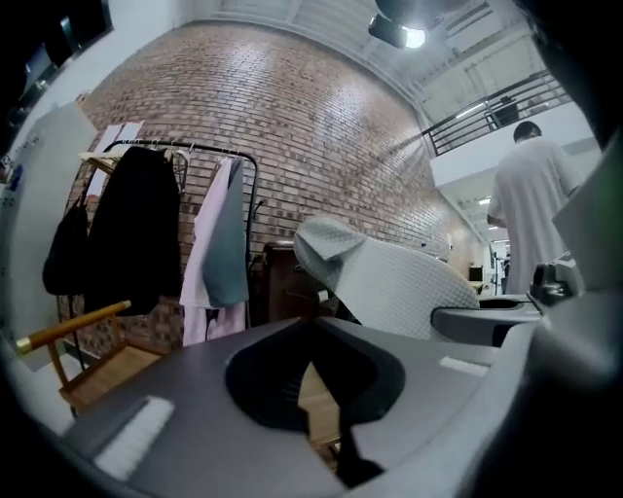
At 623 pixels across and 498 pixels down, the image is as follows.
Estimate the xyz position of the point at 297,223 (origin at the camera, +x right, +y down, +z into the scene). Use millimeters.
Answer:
(-96, -161, 989)

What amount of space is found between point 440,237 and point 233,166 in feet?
9.889

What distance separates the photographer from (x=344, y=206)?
1173mm

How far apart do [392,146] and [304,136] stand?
1440 millimetres

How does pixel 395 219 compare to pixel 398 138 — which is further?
pixel 398 138

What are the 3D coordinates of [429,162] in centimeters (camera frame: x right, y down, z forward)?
(246.4, -175.3, 233.2)

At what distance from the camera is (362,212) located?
1.260m

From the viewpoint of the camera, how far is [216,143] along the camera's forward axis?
782 millimetres

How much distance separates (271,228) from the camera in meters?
0.912

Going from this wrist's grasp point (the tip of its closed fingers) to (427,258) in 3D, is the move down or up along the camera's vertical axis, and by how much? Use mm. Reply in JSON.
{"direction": "up", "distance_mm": 41}

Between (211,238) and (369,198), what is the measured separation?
133.6 centimetres

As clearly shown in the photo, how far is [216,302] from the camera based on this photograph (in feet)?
1.182

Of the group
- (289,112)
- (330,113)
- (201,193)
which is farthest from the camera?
(330,113)

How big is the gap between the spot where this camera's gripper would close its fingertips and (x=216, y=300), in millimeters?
383

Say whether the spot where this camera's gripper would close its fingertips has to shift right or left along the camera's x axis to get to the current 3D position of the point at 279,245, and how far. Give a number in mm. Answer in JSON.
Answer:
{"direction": "left", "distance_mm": 118}

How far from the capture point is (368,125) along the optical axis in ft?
4.933

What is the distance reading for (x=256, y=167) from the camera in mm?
692

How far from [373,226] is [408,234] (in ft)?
2.091

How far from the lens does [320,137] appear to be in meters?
1.150

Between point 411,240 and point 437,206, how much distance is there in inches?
55.28

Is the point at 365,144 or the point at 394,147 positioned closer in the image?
the point at 365,144

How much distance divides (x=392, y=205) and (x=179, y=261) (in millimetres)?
1904

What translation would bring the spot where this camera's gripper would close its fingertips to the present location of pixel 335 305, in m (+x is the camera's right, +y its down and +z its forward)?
(0.079, 0.162, 0.400)

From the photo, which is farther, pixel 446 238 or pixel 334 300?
pixel 446 238

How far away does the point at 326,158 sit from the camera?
3.773 feet

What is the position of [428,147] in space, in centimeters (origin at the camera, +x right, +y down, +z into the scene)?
(275.9, -234.6, 251.9)

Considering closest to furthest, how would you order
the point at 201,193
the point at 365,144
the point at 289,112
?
the point at 201,193
the point at 289,112
the point at 365,144
